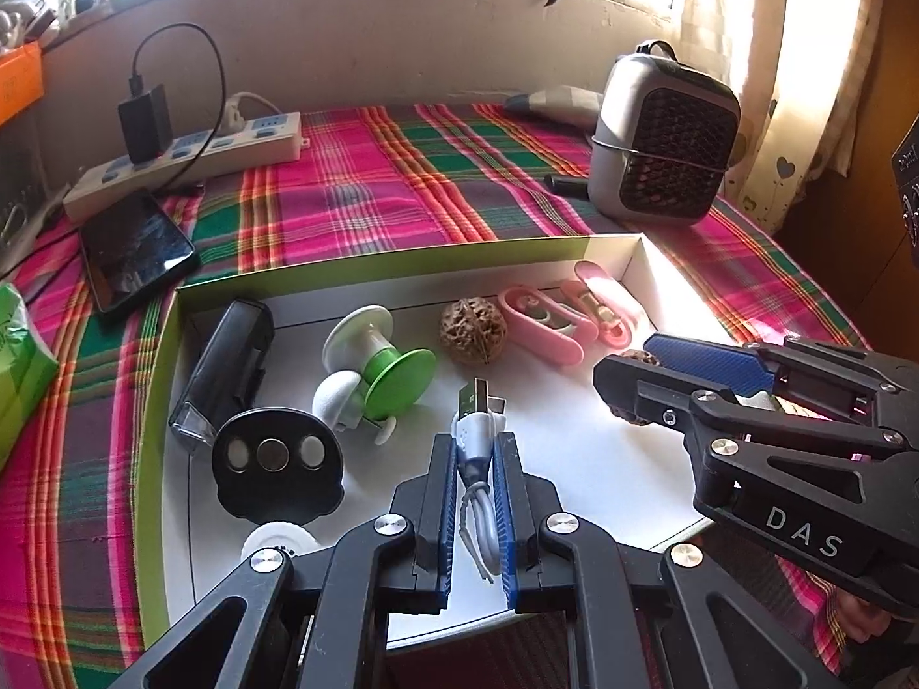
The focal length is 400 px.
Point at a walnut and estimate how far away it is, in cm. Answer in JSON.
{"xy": [474, 331], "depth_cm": 16.2}
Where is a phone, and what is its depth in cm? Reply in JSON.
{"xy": [134, 251], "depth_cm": 19.1}
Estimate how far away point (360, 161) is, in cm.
30.7
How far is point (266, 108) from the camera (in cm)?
35.1
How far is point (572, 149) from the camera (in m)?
0.39
